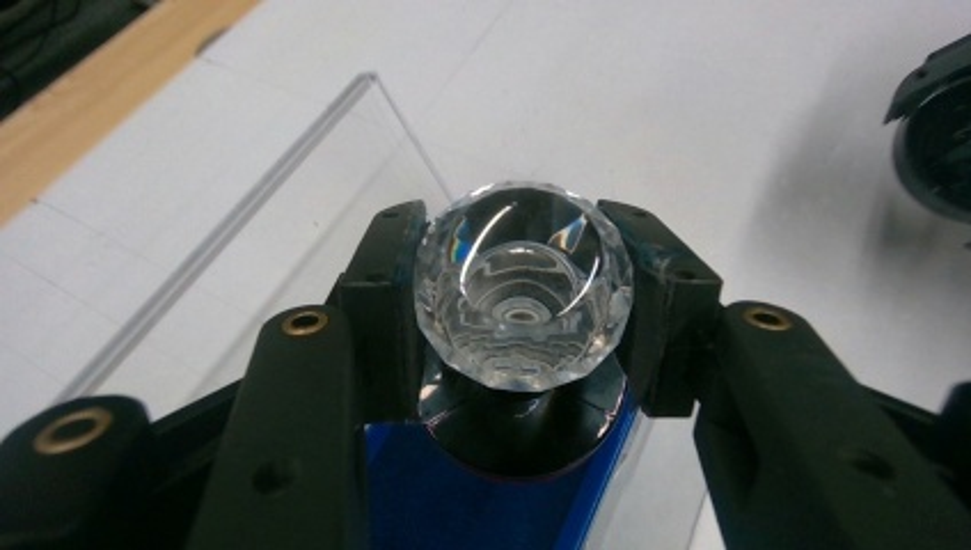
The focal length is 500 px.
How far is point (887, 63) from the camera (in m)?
0.271
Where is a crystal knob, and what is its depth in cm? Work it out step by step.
Position in the image: (523, 289)
Edges: (523, 184), (523, 390)
Apparent span = 390 - 184 = 206 px
Physical span ~ 4.2 cm
Distance = focal length * physical span / apparent span = 500 * 4.2 / 206 = 10.2 cm
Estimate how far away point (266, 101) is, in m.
0.279
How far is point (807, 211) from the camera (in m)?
0.228
